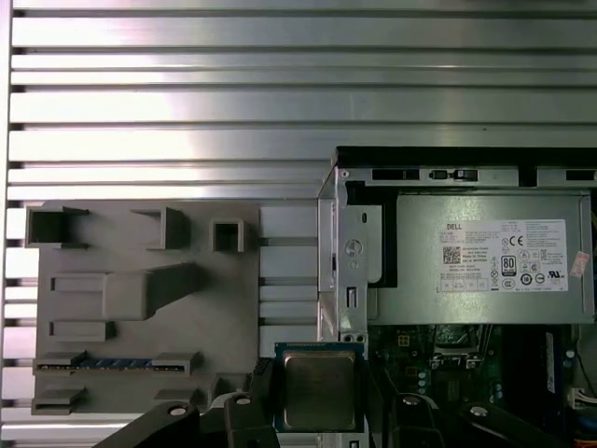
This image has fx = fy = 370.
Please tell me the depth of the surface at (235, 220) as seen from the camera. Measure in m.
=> Looks like 0.33 m.
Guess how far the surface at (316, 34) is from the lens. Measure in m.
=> I'd estimate 0.38 m.
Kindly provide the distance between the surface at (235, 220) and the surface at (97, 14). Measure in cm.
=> Somewhere around 27 cm.
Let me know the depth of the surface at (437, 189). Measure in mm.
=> About 216 mm from the camera.
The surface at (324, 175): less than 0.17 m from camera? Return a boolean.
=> false
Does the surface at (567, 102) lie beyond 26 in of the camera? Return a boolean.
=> false
